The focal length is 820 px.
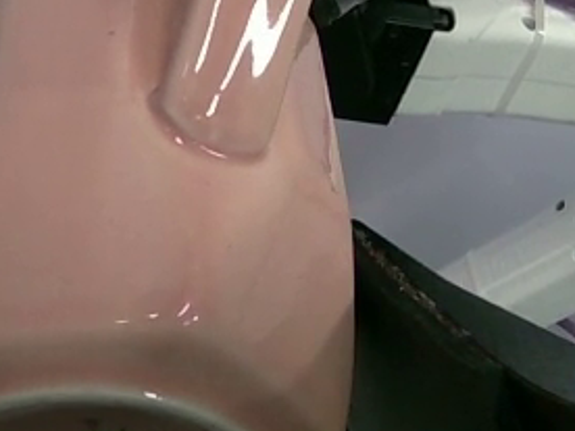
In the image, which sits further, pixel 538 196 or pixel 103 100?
pixel 538 196

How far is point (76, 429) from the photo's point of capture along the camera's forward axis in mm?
105

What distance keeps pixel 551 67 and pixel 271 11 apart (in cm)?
29.7

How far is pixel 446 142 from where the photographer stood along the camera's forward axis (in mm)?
837

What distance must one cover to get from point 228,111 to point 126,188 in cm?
1.7

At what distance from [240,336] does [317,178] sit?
0.027 m

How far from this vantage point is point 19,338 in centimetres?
8.7

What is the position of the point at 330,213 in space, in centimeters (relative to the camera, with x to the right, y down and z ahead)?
(0.5, 0.0, 11.3)

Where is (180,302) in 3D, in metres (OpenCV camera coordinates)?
(-0.012, 0.010, 0.092)

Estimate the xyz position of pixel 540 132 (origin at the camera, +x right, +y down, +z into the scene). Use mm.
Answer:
(233, -80, 808)

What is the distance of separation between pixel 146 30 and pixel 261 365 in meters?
0.045

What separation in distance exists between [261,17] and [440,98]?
28.3 centimetres

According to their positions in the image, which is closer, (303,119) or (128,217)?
(128,217)

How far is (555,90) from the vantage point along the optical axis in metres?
0.385

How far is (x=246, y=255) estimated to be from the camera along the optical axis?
9.9cm

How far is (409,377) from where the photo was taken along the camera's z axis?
0.113 meters

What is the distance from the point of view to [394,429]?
0.390 ft

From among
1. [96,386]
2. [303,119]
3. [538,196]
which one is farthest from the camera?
[538,196]

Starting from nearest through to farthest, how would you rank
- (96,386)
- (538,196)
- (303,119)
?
(96,386), (303,119), (538,196)

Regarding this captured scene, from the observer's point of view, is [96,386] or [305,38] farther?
[305,38]

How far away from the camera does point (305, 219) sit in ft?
0.354

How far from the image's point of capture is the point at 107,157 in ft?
0.314

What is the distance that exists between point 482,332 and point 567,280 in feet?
1.456
